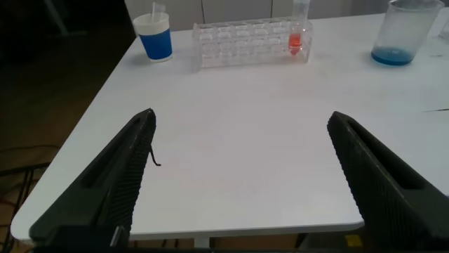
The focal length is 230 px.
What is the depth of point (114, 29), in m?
2.96
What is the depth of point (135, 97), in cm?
43.5
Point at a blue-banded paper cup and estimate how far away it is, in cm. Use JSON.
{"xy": [153, 31], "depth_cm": 47.8}
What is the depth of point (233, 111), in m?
0.38
